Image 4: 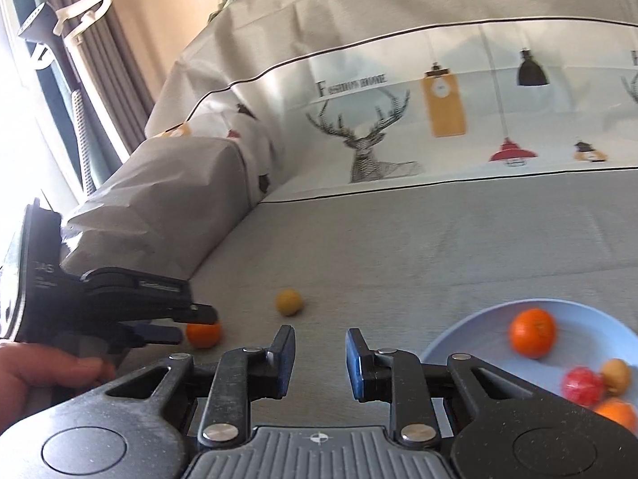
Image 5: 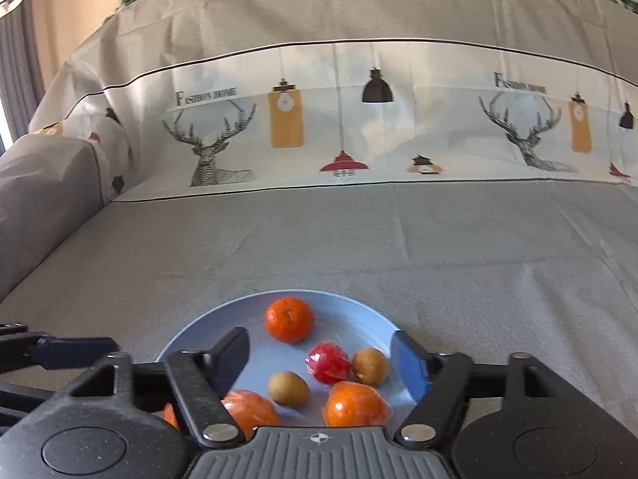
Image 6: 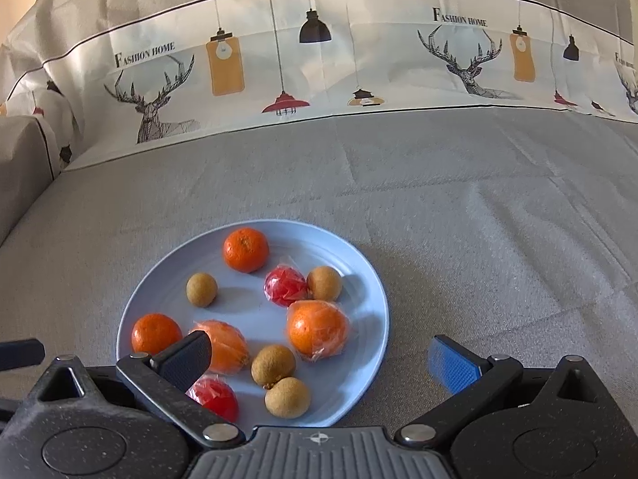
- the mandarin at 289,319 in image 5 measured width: 4 cm
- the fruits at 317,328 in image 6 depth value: 20 cm
